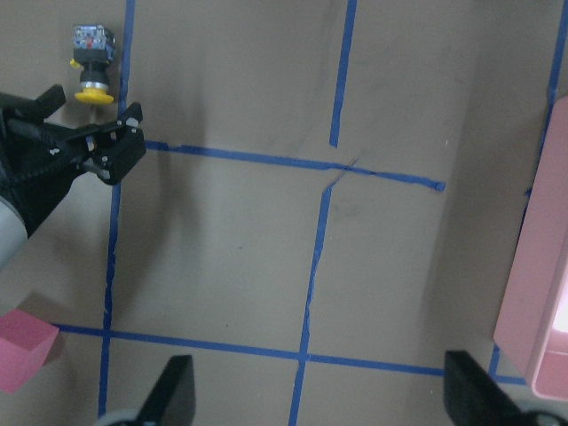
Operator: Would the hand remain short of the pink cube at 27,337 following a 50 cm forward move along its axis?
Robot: No.
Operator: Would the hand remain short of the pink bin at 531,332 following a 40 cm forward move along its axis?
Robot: No.
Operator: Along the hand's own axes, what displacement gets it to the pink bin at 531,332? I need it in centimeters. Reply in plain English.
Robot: In the tool frame, the offset from the fingertips to the pink bin at 531,332 is 24.3 cm right, 9.6 cm down and 26.0 cm forward.
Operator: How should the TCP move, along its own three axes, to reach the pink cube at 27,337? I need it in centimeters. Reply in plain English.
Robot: Go 31.0 cm left, 11.9 cm down and 29.9 cm forward.
